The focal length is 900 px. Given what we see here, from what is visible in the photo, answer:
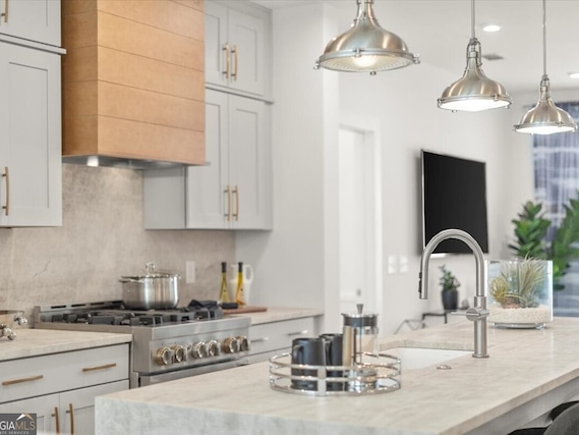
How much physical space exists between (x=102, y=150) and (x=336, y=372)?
208 centimetres

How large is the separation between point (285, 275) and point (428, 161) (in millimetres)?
2387

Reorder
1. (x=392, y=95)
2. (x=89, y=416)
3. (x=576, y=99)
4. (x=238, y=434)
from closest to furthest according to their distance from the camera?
(x=238, y=434)
(x=89, y=416)
(x=392, y=95)
(x=576, y=99)

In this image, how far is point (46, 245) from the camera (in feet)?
14.1

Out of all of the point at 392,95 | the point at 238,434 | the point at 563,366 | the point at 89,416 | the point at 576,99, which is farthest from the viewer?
the point at 576,99

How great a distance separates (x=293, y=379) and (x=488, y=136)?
6.82 meters

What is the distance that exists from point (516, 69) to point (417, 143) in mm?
1133

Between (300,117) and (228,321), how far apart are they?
1.50m

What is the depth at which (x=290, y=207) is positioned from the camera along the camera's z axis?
5371 millimetres

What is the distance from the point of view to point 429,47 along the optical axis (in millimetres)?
6706

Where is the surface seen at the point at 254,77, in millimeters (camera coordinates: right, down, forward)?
(-205, -826, 5314)

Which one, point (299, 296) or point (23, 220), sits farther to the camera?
point (299, 296)

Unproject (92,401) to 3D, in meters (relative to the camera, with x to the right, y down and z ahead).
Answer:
(-0.81, 0.76, 3.71)

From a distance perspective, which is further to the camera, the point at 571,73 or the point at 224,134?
the point at 571,73

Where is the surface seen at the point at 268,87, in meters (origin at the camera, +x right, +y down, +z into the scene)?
(-0.13, -0.79, 5.43)

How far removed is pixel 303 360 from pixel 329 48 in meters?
0.93

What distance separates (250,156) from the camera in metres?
5.28

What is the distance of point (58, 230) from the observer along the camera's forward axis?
173 inches

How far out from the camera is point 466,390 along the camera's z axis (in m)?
2.31

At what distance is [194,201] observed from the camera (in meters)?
4.84

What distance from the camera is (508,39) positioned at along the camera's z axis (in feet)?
21.1

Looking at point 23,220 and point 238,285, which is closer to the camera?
point 23,220

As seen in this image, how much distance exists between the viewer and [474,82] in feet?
11.0
